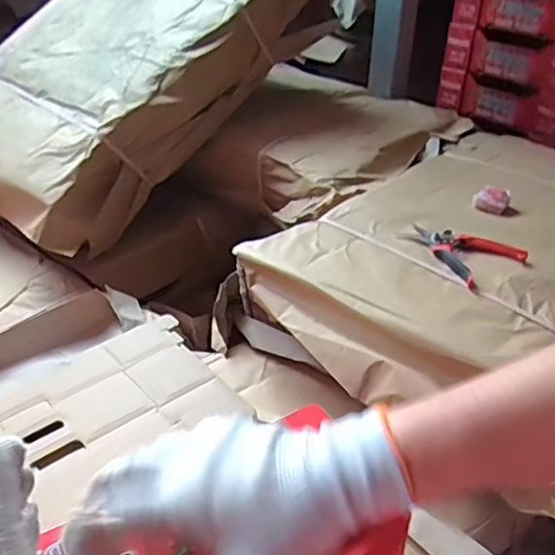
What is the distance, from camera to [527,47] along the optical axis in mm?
1387

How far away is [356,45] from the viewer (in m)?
1.702

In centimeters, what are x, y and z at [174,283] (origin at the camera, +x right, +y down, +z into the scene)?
(-19.9, 2.4, 114.8)

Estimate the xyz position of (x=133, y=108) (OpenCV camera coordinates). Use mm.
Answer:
(-248, -277, 1108)

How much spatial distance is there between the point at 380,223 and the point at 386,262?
0.114 m

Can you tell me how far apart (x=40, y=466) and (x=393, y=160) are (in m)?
0.843

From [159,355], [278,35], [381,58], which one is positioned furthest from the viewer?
[381,58]

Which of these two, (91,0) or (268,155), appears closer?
(268,155)

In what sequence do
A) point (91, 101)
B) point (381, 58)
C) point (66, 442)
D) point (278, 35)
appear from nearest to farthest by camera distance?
point (66, 442) < point (91, 101) < point (278, 35) < point (381, 58)

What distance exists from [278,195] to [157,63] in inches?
12.24

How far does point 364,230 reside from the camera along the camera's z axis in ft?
2.973

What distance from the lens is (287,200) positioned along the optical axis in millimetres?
1132

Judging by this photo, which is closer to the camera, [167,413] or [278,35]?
[167,413]

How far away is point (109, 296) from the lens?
94.8cm

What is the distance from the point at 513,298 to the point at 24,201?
811 millimetres

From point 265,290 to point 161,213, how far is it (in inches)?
17.89

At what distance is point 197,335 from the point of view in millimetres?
982

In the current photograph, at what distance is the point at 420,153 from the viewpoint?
1198 millimetres

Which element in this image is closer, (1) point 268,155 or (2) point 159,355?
(2) point 159,355

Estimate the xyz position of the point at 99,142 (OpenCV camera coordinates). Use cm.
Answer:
(-30.4, -21.5, 107.9)

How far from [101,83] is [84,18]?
23.3 cm

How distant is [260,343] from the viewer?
2.890 feet

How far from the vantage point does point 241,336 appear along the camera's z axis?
35.85 inches
